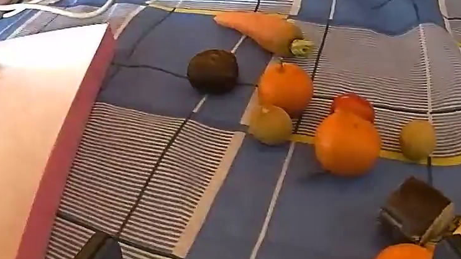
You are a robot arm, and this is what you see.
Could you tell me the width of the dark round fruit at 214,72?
About 4.0 cm.
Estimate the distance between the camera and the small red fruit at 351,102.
It's roughly 25.3 cm from the lens.
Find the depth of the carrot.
Its depth is about 32.0 cm.
